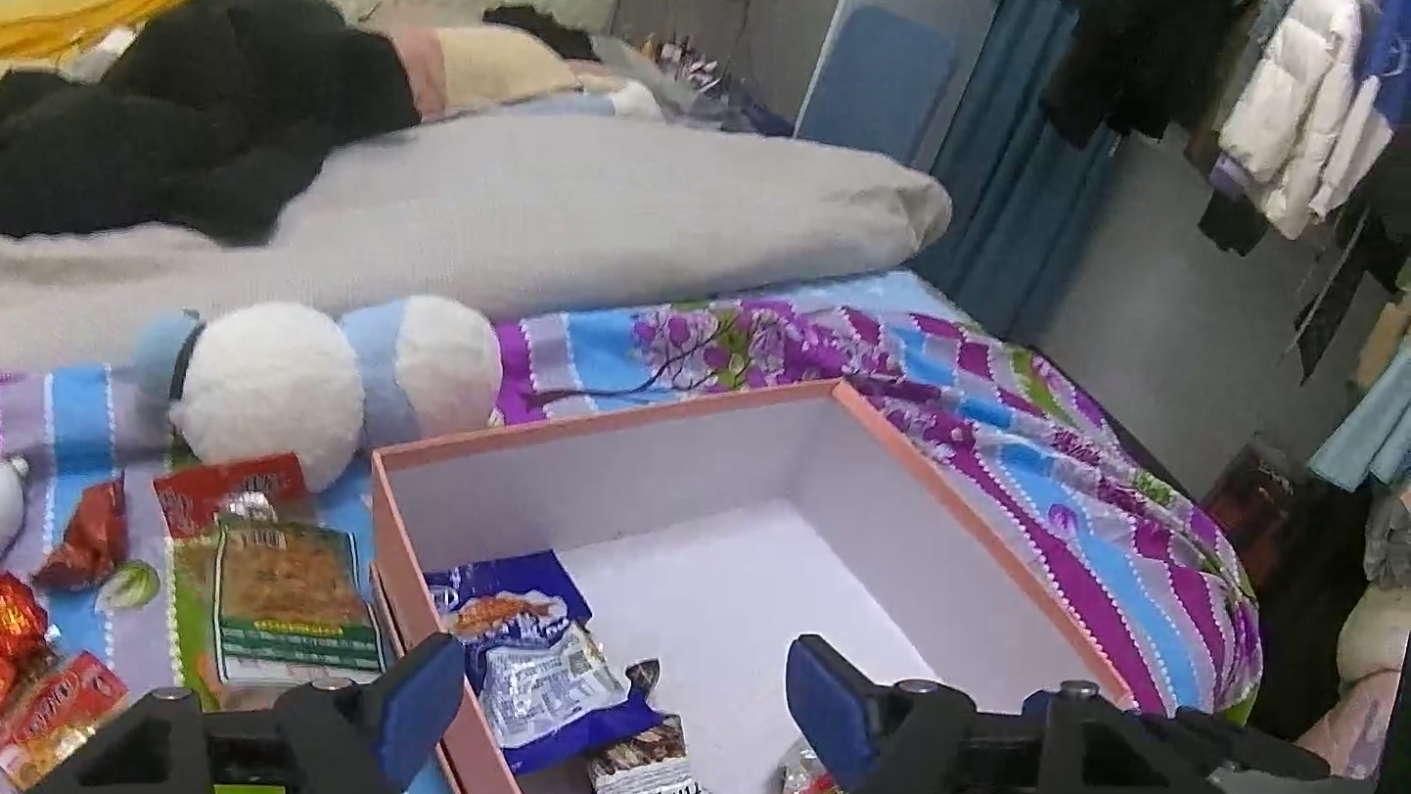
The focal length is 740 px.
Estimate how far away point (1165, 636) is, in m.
0.56
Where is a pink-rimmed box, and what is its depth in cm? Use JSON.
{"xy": [723, 528], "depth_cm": 54.9}
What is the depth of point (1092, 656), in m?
0.37
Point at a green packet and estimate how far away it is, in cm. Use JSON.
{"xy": [294, 621], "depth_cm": 37.3}
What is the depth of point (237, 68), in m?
0.66
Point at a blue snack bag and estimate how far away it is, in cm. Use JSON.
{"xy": [549, 691], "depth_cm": 36.4}
